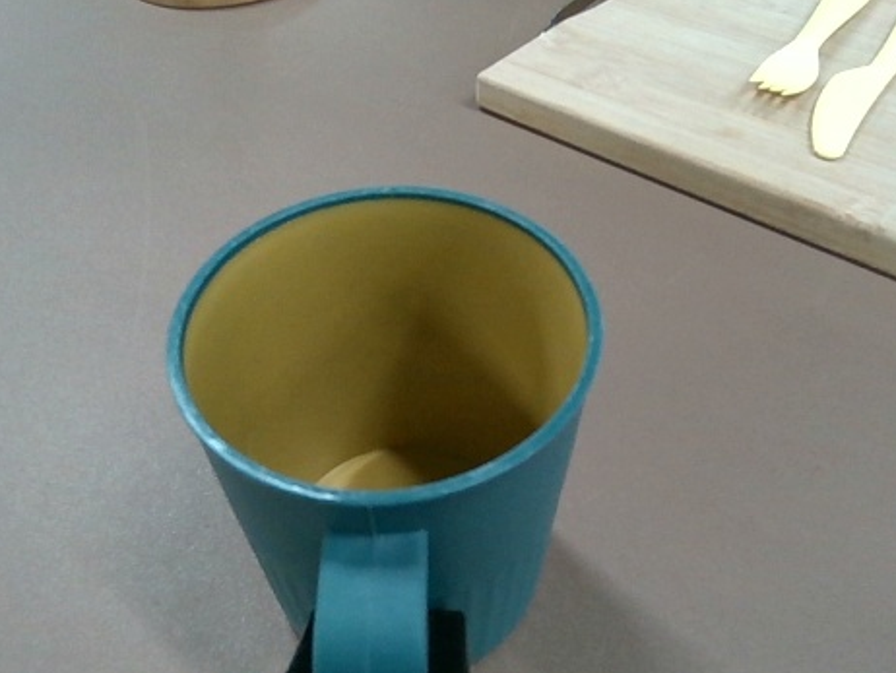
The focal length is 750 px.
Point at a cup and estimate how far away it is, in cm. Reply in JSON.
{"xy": [384, 348], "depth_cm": 20.4}
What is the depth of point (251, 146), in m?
0.362
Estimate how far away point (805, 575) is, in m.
0.210
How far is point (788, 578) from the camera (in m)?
0.210
